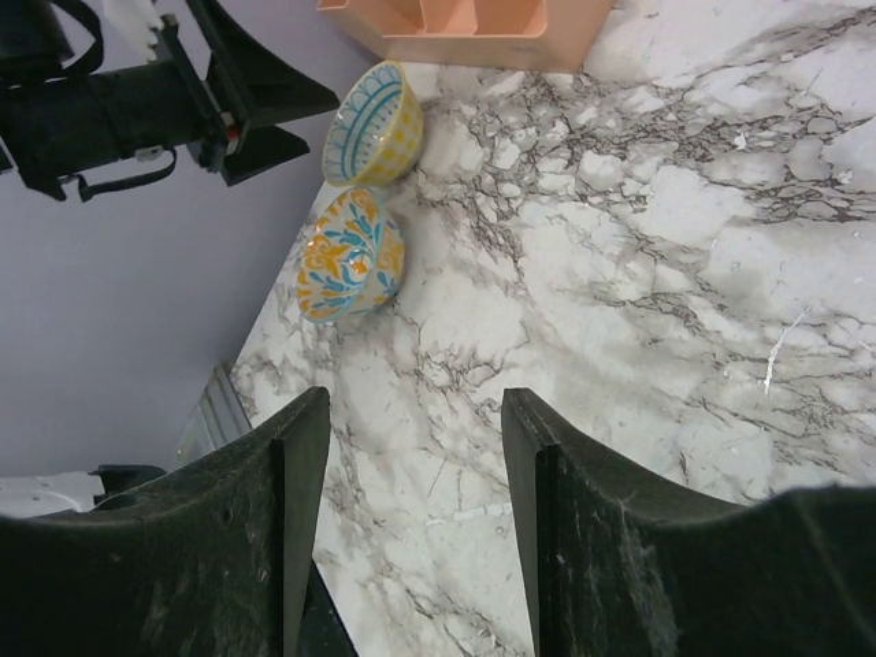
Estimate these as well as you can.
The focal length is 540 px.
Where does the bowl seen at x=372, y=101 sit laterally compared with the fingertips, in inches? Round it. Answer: left by 2 inches
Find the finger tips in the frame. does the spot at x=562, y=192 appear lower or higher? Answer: higher
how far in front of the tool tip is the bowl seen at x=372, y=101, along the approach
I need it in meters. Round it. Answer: approx. 0.42 meters
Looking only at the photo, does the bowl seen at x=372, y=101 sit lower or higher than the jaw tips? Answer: higher
